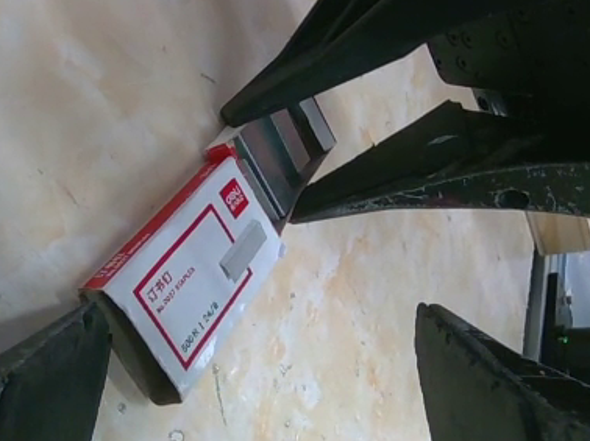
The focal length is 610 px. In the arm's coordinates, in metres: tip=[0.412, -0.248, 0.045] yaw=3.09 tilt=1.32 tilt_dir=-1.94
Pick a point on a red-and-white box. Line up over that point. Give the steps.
Red-and-white box: pixel (174, 292)
Going straight down, the gripper lands at: (193, 330)
Error right in the picture ≈ -0.008 m
Error up in the picture ≈ 0.010 m
Picture right, in the arm's axes = (cos(yaw), sin(yaw)) = (cos(3.09), sin(3.09)) = (-0.999, 0.052)
Picture up, in the arm's axes = (-sin(yaw), cos(yaw)) = (-0.052, -0.999)
Move = error right × picture right + error up × picture up = -0.008 × (-0.999, 0.052) + 0.010 × (-0.052, -0.999) = (0.007, -0.010) m
Target = tip + move = (0.412, -0.248) + (0.007, -0.010) = (0.419, -0.258) m
Length of the move = √(0.007² + (-0.010)²) = 0.012 m
Lined up already (within 0.02 m)? 0.012 < 0.02, so yes
